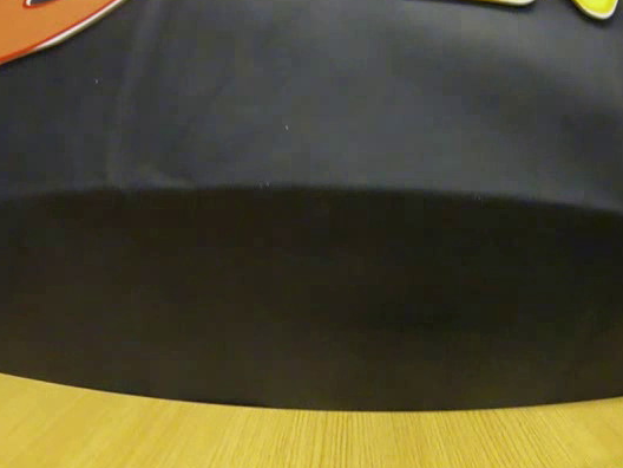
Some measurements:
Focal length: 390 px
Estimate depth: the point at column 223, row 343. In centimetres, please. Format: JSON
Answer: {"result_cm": 20.1}
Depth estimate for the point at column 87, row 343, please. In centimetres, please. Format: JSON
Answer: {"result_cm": 20.7}
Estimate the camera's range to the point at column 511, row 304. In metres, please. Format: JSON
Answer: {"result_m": 0.189}
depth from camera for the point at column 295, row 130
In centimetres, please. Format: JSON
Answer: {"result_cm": 17.6}
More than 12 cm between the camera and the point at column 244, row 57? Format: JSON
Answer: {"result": true}
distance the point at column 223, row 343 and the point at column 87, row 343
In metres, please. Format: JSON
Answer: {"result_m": 0.098}
